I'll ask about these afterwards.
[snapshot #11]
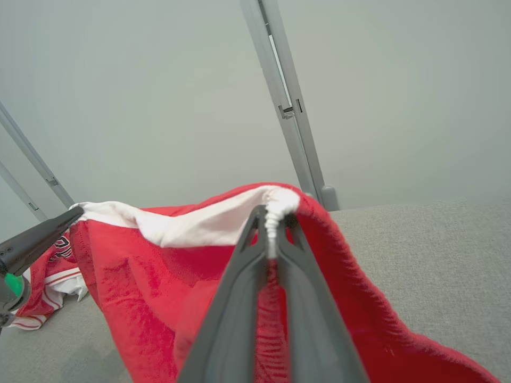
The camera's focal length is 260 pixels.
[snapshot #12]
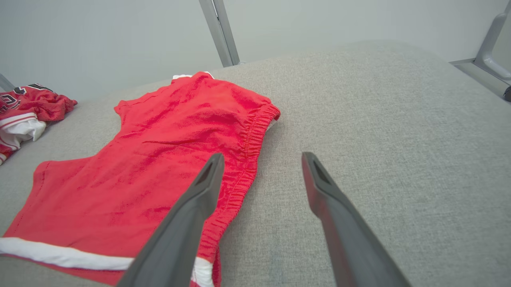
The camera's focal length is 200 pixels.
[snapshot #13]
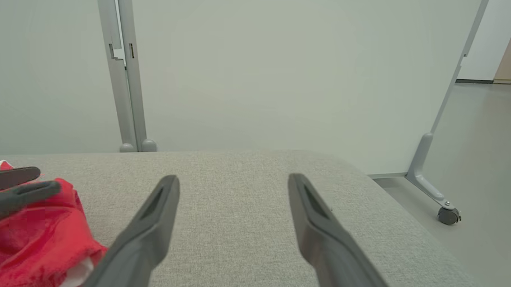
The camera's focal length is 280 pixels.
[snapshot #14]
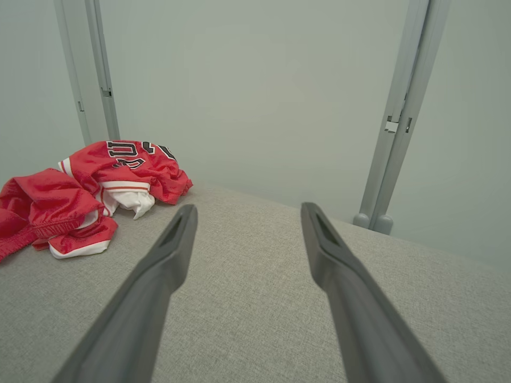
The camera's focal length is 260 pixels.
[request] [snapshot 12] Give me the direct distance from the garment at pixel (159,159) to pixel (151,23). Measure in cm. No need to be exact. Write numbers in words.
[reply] Sixty-three centimetres.
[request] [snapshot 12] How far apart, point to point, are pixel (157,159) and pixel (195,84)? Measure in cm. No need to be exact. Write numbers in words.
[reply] Fifteen centimetres.
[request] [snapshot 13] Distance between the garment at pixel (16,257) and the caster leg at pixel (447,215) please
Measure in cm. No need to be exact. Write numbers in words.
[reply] One hundred eleven centimetres.
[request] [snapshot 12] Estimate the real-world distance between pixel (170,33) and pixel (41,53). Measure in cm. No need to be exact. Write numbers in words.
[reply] Fifty-two centimetres.
